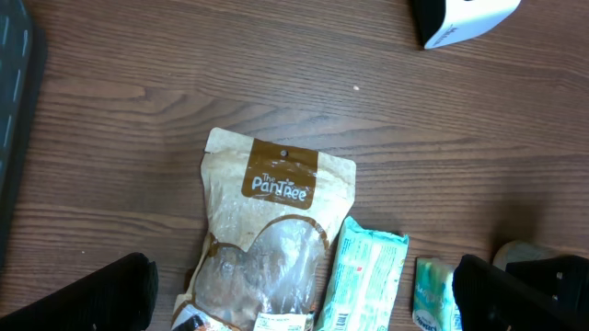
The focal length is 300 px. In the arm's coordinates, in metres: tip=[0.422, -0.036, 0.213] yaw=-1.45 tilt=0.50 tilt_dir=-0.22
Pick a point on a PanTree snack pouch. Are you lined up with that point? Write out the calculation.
PanTree snack pouch: pixel (281, 188)
Going straight down, the gripper lands at: (257, 204)
Gap right in the image ≈ 0.023 m
Gap up in the image ≈ 0.015 m
Image right, in the arm's axes = (cos(yaw), sin(yaw)) = (cos(-1.45), sin(-1.45)) = (0.121, -0.993)
Image up, in the arm's axes = (-sin(yaw), cos(yaw)) = (0.993, 0.121)
Move = gap right × image right + gap up × image up = 0.023 × (0.121, -0.993) + 0.015 × (0.993, 0.121) = (0.018, -0.021) m
New position = tip + move = (0.422, -0.036) + (0.018, -0.021) = (0.440, -0.057) m
Length of the move = √(0.018² + (-0.021)²) = 0.028 m
Lined up (within 0.02 m)? 0.028 ≥ 0.02, so no
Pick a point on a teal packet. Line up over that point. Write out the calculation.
Teal packet: pixel (371, 256)
Going straight down, the gripper lands at: (257, 204)
Gap right in the image ≈ 0.116 m
Gap up in the image ≈ -0.054 m
Image right, in the arm's axes = (cos(yaw), sin(yaw)) = (cos(-1.45), sin(-1.45)) = (0.121, -0.993)
Image up, in the arm's axes = (-sin(yaw), cos(yaw)) = (0.993, 0.121)
Move = gap right × image right + gap up × image up = 0.116 × (0.121, -0.993) + (-0.054) × (0.993, 0.121) = (-0.040, -0.122) m
New position = tip + move = (0.422, -0.036) + (-0.040, -0.122) = (0.382, -0.158) m
Length of the move = √((-0.040)² + (-0.122)²) = 0.128 m
Lined up to begin with (within 0.02 m)? 0.128 ≥ 0.02, so no
